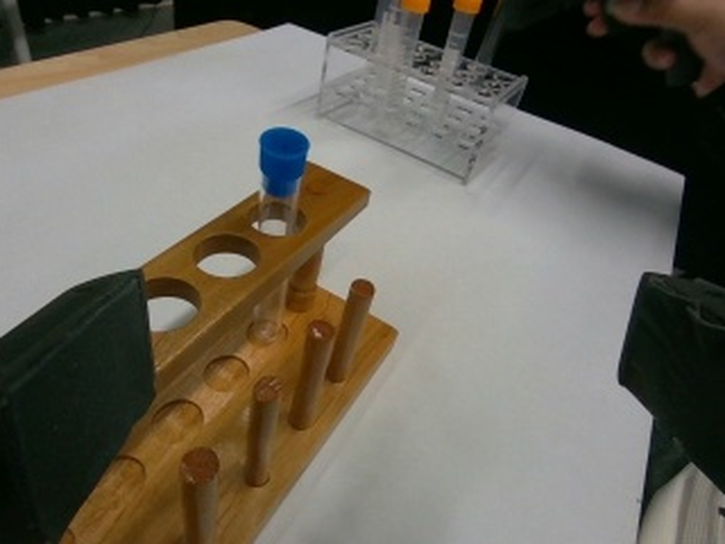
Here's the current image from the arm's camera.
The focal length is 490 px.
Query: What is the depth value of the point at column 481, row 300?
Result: 12.1 inches
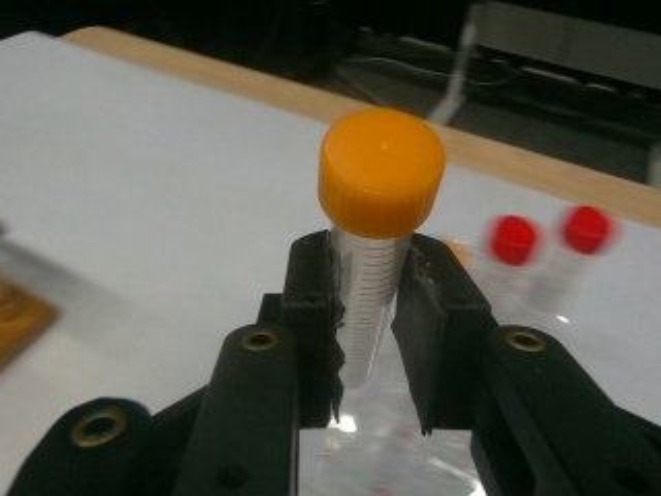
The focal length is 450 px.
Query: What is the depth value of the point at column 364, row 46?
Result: 82.1 inches
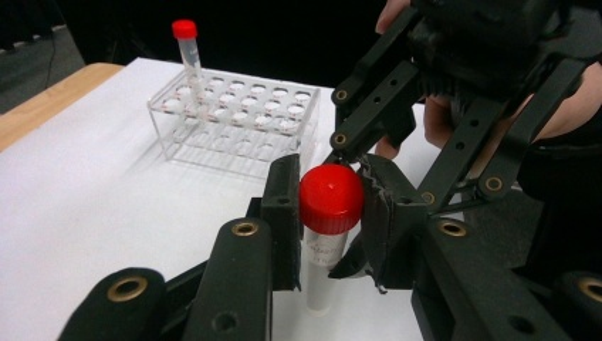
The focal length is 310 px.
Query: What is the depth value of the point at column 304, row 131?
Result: 12.1 inches
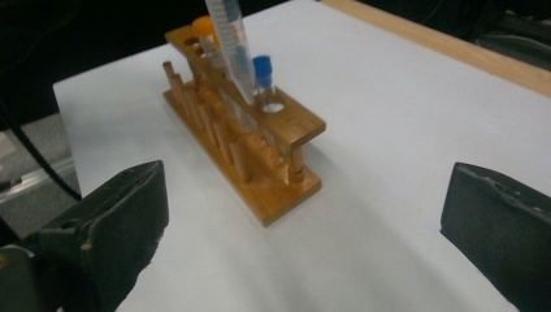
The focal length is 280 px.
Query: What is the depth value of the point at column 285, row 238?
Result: 9.5 inches
